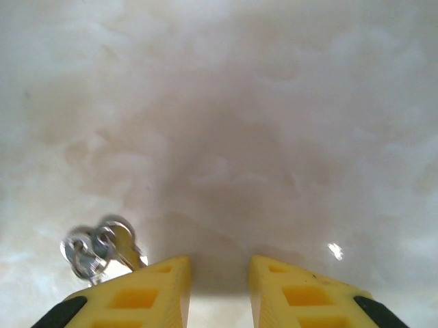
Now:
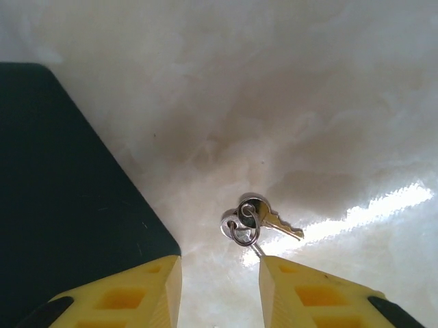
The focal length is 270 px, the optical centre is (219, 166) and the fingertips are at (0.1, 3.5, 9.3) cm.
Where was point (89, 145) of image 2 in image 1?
out of view
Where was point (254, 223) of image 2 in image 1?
[106, 253]
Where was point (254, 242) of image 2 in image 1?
[96, 276]
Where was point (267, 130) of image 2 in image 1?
[170, 155]
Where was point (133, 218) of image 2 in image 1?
out of view
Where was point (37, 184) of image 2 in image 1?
out of view
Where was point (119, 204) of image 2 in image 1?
out of view
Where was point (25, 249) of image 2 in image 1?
out of view
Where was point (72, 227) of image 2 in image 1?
out of view
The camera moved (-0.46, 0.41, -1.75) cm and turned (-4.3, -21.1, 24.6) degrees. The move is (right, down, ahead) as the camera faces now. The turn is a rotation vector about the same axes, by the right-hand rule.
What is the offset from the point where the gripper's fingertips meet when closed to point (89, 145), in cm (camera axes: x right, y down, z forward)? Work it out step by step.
In image 1: out of view, so can't triangulate
Depth by eye ≈ 12.3 cm
Right of the camera = (x − centre x) × depth ÷ focal length = (89 − 219) × 12.3 ÷ 270 = -5.9 cm
Down from the camera = (y − centre y) × depth ÷ focal length = (145 − 166) × 12.3 ÷ 270 = -1.0 cm
Offset = (right, down, depth) − fingertips = (-5.9, -1.0, 12.3) − (0.1, 3.5, 9.3) = (-6.0, -4.5, 3.0) cm
If I closed now, would that point be between the fingertips? no
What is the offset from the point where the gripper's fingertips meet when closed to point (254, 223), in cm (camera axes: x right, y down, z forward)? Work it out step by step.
In image 1: (106, 253)
Lens distortion: small
Without the rotation = (106, 253) rotated by (4.3, 21.1, -24.6) degrees = (248, 243)
Shift in y = 243 − 223 = 20 px
Pixels from centre = 243 − 166 = 77 px
Depth = (focal length × move down − pixels from centre × move ahead) ÷ shift = (270 × 0.41 − 77 × (-1.75)) ÷ 20 = (110.7 − (-134.75)) ÷ 20 = 245.45 ÷ 20 = 12.3 cm
Right of the camera = (x − centre x) × depth ÷ focal length = (254 − 219) × 12.3 ÷ 270 = 1.6 cm
Down from the camera = (y − centre y) × depth ÷ focal length = (223 − 166) × 12.3 ÷ 270 = 2.6 cm
Offset = (right, down, depth) − fingertips = (1.6, 2.6, 12.3) − (0.1, 3.5, 9.3) = (1.5, -0.9, 3.0) cm
If I closed now, would that point be between the fingertips? no
